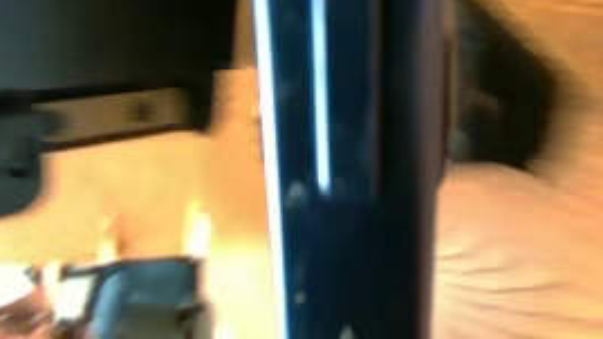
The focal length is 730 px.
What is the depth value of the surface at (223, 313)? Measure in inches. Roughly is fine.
It's roughly 33 inches from the lens.
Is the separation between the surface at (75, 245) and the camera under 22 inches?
No.
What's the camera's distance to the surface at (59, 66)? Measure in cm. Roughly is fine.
Depth: 13 centimetres.
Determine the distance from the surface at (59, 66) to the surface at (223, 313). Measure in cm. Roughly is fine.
They're about 73 centimetres apart.
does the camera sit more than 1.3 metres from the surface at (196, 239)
No.
